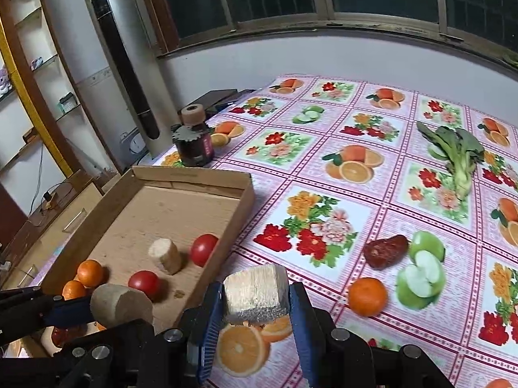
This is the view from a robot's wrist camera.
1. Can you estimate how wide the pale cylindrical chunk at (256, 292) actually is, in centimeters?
Approximately 2.9 cm
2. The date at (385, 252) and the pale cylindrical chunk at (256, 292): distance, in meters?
Approximately 0.136 m
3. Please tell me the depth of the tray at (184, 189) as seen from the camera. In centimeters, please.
Approximately 33.2 cm
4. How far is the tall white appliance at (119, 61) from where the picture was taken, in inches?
Approximately 50.1 in
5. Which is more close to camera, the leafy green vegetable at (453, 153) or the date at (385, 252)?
The date
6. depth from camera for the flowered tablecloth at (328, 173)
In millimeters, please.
Approximately 302 mm
